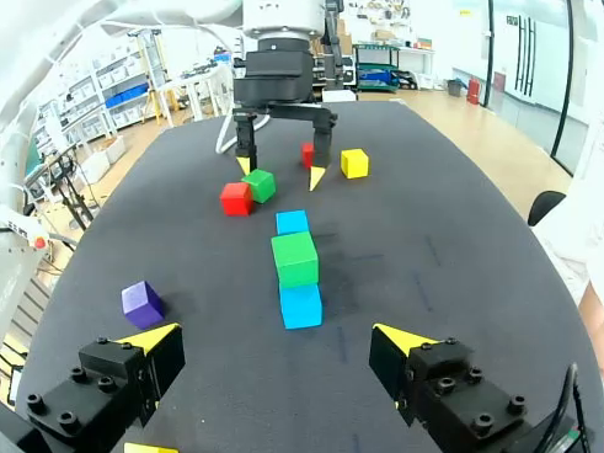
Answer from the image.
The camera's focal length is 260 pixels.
Were the photo printed and hung upside down on a wall, which of the blue cube at pixel (300, 302) or the yellow cube at pixel (353, 159) would be seen nearer the ceiling?
Options: the blue cube | the yellow cube
=> the blue cube
If a photographer sorted just the red cube at pixel (235, 196) and the purple cube at pixel (143, 307) into near and far layers, would the purple cube at pixel (143, 307) go in the foreground or the background?
Options: the foreground | the background
=> the foreground
If a fog effect that thickens with distance were added to this image, which of the green cube at pixel (295, 255) or the yellow cube at pixel (353, 159) would stay more clearly visible?
Options: the yellow cube | the green cube
=> the green cube
